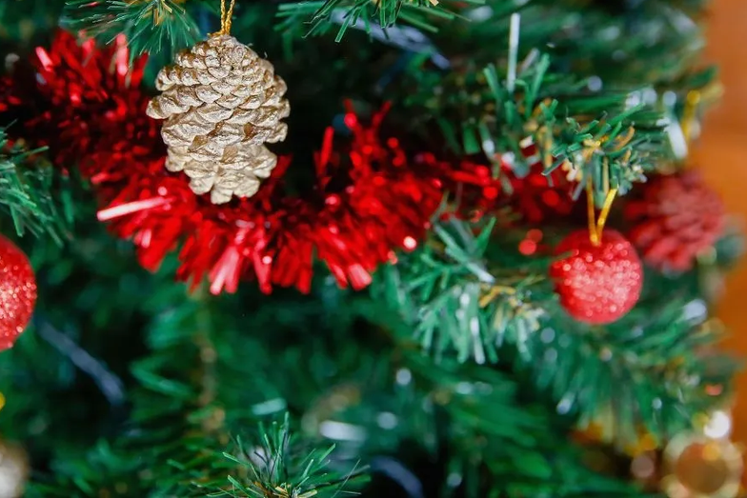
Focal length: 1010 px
Prompt: what is distance of the green pine branch at (583, 357) to the camera
A rough figure will do. Spell it out.
Response: thirty-three centimetres

Prompt: From the camera, how far is the red tinsel garland at (240, 230)? A rough figure will do. Spell it out.
Response: twenty-seven centimetres

Prompt: Estimate the distance that separates the red tinsel garland at (240, 230) and the green pine branch at (583, 357). A rough figure will do. Spell it out.
Response: thirteen centimetres

